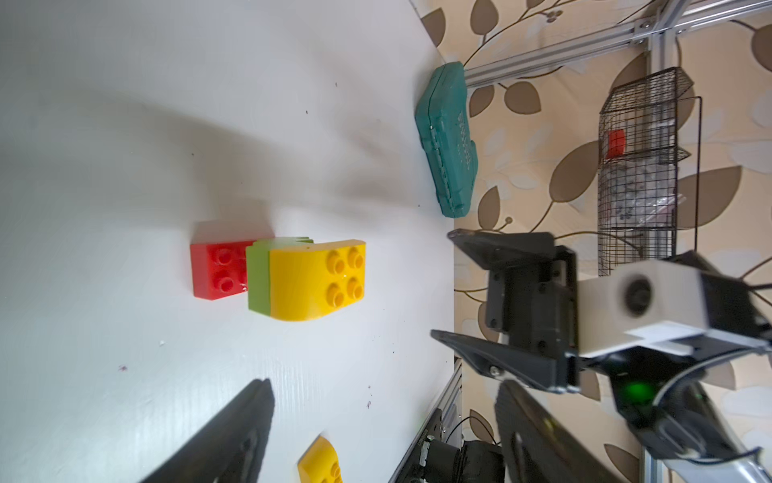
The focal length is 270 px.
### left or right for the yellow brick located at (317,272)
left

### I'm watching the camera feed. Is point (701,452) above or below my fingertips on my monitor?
below

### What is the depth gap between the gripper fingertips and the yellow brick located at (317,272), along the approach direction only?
0.049 meters

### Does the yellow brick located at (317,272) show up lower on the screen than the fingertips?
no

